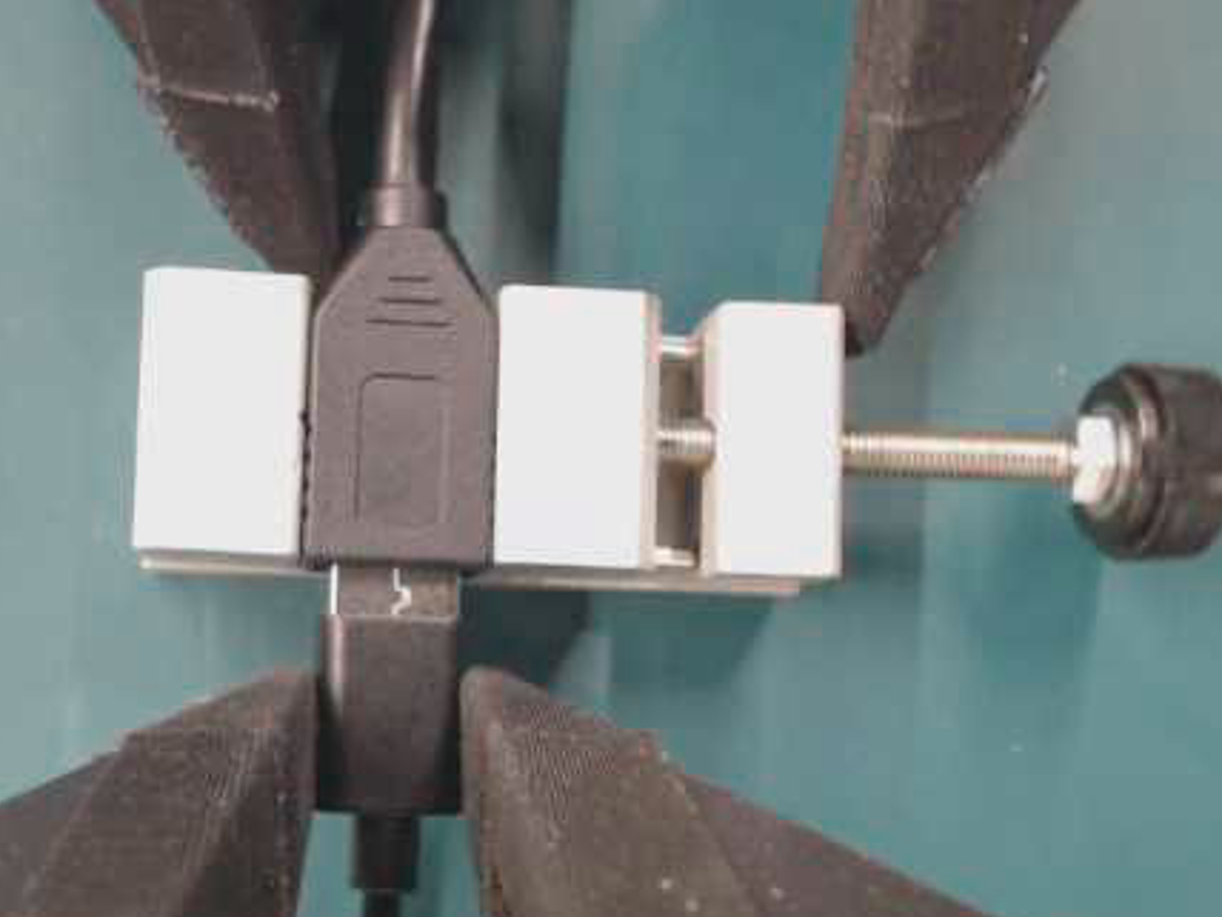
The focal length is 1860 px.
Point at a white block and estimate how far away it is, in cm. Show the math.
Pixel: (224, 355)
Opposite edges: (215, 555), (228, 273)
Size in the image = sqrt((228 - 215)^2 + (555 - 273)^2) = 282 px
Real size ≈ 2.6 cm
Depth = focal length * real size / size in the image = 1860 * 2.6 / 282 = 17.1 cm
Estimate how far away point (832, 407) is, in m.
0.163
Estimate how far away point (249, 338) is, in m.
0.167
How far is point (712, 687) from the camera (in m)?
0.187
